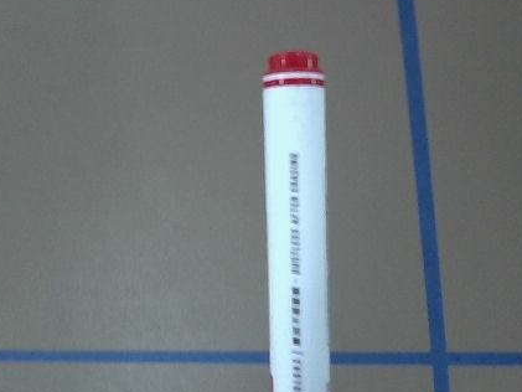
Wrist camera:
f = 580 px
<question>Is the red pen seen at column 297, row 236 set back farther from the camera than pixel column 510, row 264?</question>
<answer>no</answer>
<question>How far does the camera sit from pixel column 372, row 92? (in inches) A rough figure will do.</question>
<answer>14 inches</answer>
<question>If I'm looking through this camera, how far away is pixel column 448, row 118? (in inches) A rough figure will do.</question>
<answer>14 inches</answer>
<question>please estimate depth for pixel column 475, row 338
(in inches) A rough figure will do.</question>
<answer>16 inches</answer>
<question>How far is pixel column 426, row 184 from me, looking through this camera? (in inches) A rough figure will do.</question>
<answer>15 inches</answer>
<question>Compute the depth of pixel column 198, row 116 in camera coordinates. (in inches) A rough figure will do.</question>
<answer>16 inches</answer>
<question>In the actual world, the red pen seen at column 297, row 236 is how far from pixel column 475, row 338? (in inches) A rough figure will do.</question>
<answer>12 inches</answer>
